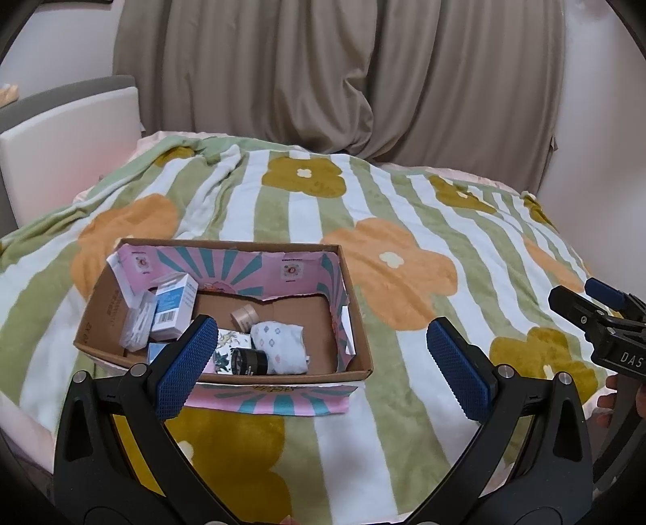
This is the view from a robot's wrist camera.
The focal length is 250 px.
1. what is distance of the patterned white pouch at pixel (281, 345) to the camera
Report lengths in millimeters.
The depth is 262 mm.
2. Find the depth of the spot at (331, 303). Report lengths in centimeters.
34.0 cm, roughly.
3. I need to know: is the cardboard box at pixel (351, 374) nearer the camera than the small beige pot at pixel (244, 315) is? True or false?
true
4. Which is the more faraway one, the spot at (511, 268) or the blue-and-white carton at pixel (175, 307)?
It's the spot at (511, 268).
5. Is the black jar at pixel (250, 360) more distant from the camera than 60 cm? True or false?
false
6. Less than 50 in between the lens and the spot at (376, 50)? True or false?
true
